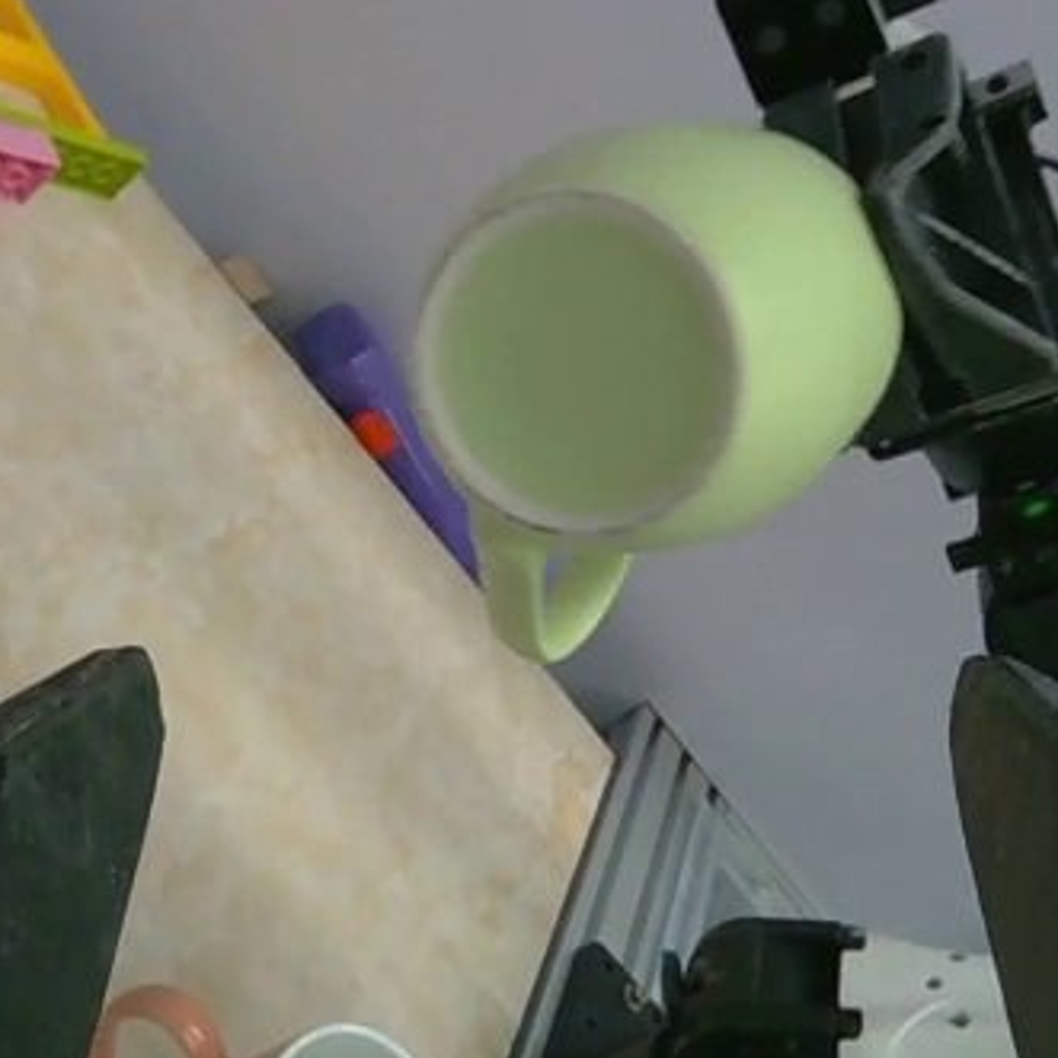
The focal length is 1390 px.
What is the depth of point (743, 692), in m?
0.884
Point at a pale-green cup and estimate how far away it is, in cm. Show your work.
Position in the image: (656, 321)
Endpoints: (516, 176), (753, 521)
Size in the image = √((753 - 516)² + (521 - 176)²) = 419 px
Real size ≈ 6.8 cm
Distance from the camera = focal length · real size / size in the image = 1390 · 6.8 / 419 = 22.6 cm
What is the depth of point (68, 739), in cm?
12.2
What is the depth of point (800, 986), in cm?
55.2
